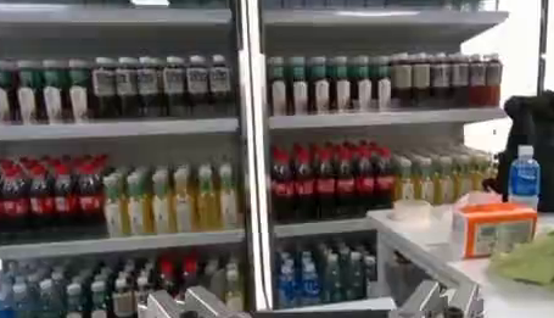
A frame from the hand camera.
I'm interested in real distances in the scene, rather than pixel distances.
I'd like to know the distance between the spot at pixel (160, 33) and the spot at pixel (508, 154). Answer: 1.22 m
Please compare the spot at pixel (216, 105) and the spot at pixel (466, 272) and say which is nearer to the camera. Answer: The spot at pixel (466, 272)
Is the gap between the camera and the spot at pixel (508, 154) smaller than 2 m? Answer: Yes
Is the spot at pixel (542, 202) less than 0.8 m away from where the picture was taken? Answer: No
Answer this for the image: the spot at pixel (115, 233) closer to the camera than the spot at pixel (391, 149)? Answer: Yes
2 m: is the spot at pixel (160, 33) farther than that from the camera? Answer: No
